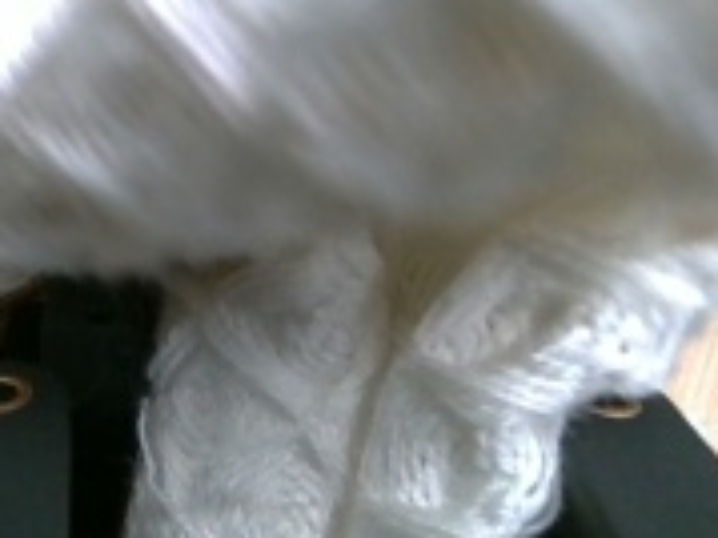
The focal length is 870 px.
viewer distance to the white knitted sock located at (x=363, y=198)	5.9 centimetres
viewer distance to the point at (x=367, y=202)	5.9 centimetres
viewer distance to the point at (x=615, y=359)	7.0 centimetres
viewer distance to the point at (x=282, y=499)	7.1 centimetres
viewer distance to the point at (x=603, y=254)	6.6 centimetres
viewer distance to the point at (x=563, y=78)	5.4 centimetres
